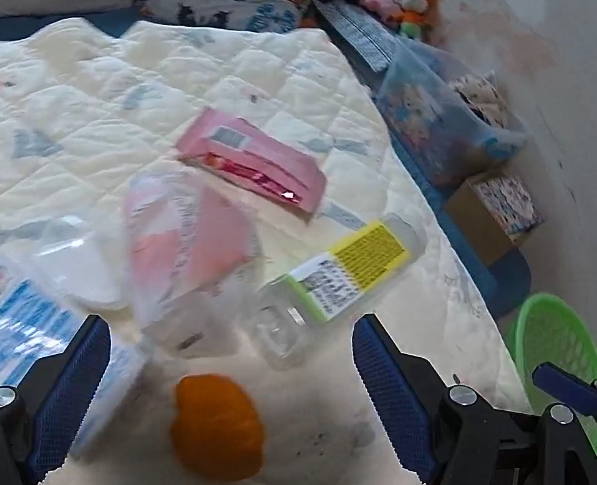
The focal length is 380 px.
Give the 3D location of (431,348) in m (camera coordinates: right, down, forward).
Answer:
(0.111, 0.086, 0.294)

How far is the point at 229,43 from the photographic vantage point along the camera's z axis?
43.7 centimetres

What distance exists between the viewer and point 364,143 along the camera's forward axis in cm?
42.7

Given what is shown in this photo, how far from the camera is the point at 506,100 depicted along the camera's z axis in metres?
1.04

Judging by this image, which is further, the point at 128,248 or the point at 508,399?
the point at 508,399

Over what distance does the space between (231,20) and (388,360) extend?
137.3 cm

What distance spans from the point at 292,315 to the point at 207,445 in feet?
0.27

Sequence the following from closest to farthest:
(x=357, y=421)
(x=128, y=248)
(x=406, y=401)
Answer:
(x=406, y=401) → (x=128, y=248) → (x=357, y=421)

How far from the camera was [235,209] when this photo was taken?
24.1 cm

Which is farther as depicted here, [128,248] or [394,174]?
[394,174]

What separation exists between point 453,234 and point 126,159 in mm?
848

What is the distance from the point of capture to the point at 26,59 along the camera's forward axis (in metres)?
0.31

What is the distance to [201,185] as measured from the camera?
0.22 m

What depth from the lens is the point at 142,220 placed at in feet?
0.62

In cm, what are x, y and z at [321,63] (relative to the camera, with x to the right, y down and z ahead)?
(3.9, -24.7, 49.5)

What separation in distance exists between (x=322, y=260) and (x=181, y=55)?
1.033 ft

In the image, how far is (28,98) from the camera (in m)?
0.28
